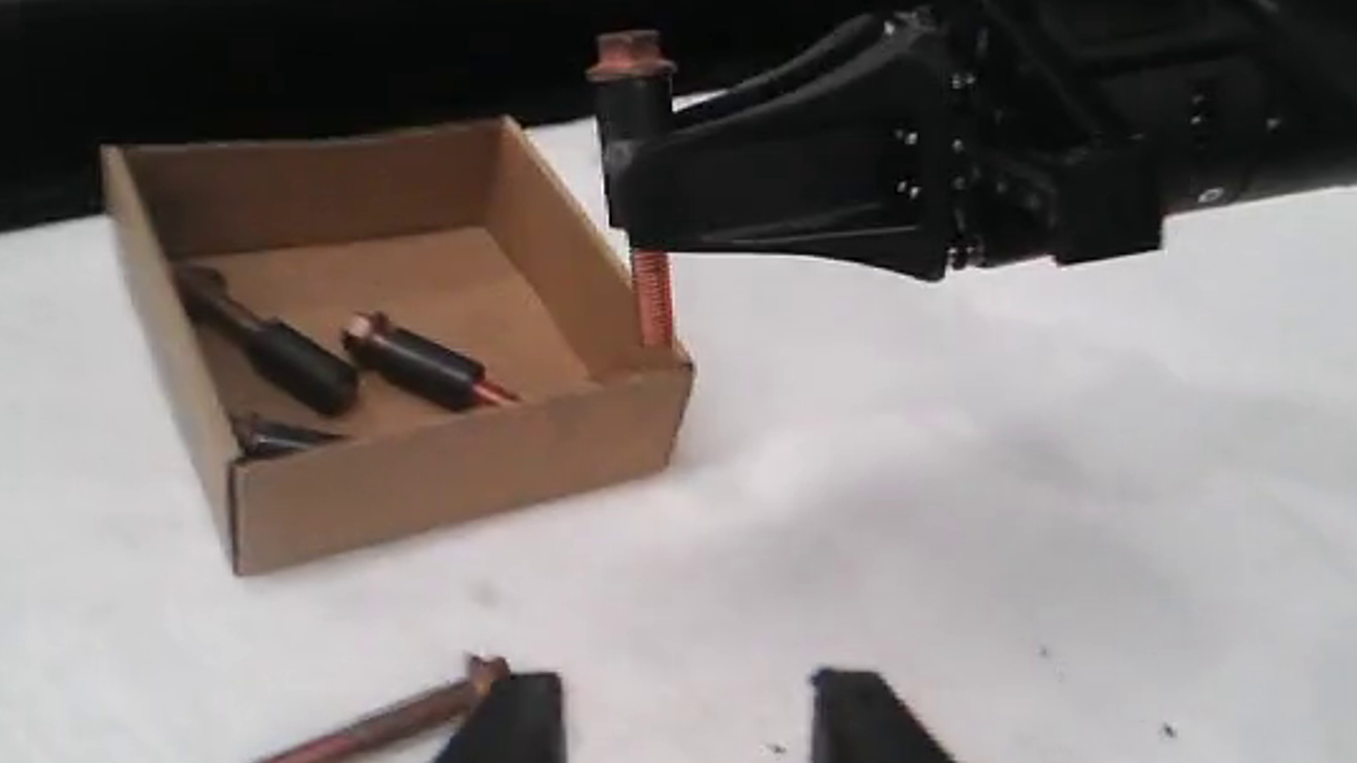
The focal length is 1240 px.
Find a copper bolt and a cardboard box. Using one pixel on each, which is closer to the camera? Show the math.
Copper bolt: pixel (446, 703), depth ≈ 34.5 cm
Cardboard box: pixel (451, 231), depth ≈ 50.1 cm
Comparison: 34.5 < 50.1
Closer: copper bolt
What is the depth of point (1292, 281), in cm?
63.2
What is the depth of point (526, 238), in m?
0.480
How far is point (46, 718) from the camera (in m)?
0.324
